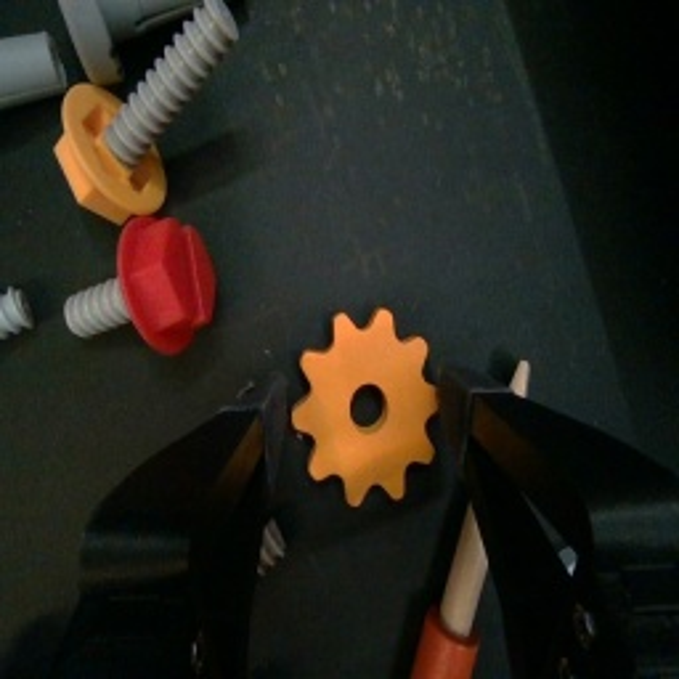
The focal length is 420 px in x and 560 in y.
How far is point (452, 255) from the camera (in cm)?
14.9
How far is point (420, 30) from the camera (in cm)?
14.7
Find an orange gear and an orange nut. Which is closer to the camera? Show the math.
Orange gear: at (377, 454), depth ~ 14.3 cm
Orange nut: at (96, 181), depth ~ 11.3 cm
Comparison: 11.3 < 14.3
Closer: orange nut
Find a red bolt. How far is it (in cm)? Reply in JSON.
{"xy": [165, 285], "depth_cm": 11.2}
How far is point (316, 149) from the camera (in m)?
0.144
